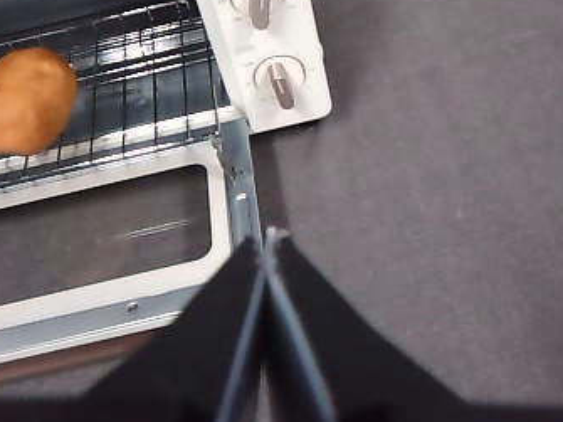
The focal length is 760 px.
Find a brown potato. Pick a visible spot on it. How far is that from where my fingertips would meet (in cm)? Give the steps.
Where the fingertips would meet: pixel (271, 253), depth ≈ 13.4 cm
Brown potato: pixel (17, 105), depth ≈ 49.4 cm
Ahead = object depth − fingertip depth = 49.4 − 13.4 = 36.0 cm
Right of the fingertips ≈ -16.6 cm
Down from the fingertips ≈ -2.7 cm
Distance = √(ahead² + right² + down²) = √(36.0² + (-16.6)² + (-2.7)²) = 39.7 cm
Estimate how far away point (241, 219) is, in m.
0.544
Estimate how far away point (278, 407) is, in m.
0.110
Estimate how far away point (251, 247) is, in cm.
11.9
